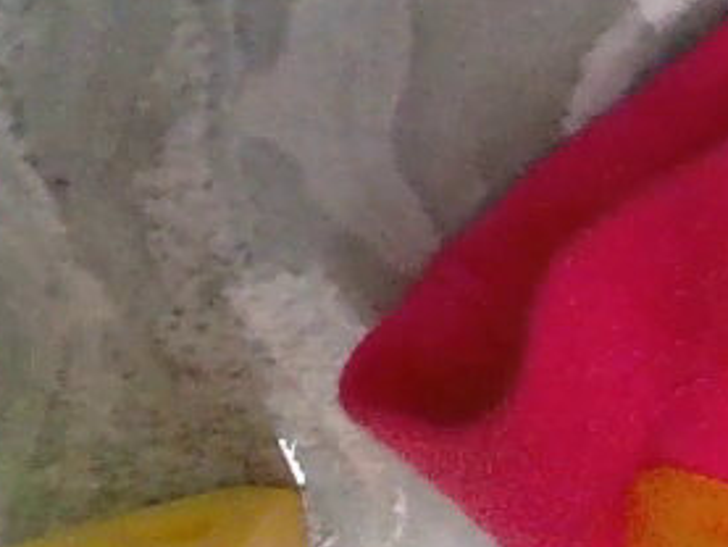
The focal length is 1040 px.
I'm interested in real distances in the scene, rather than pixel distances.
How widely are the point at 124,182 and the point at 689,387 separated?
4.9 centimetres

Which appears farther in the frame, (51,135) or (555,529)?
(555,529)

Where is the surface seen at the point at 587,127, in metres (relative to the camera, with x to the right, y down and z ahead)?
(0.016, -0.011, 0.074)

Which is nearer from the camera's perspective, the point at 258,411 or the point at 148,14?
the point at 148,14

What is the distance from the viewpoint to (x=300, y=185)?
74 mm

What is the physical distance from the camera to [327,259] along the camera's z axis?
78 millimetres

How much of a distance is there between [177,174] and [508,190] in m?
0.024

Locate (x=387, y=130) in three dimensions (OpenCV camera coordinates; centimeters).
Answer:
(0.2, -1.0, 7.2)

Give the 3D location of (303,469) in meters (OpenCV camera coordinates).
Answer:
(-0.005, 0.016, 0.091)

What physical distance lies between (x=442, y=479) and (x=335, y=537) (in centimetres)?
1.3

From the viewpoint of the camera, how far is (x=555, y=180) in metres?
0.075

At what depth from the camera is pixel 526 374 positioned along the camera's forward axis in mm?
83

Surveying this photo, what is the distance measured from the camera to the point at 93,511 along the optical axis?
90 millimetres

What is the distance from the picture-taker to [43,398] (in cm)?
8.3

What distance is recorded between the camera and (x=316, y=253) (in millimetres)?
78

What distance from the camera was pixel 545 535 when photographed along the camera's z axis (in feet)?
0.308

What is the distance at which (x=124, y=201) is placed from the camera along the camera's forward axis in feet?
0.240

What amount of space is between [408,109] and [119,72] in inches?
0.77

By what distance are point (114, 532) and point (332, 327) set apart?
2.2 cm

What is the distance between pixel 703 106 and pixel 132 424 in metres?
0.051
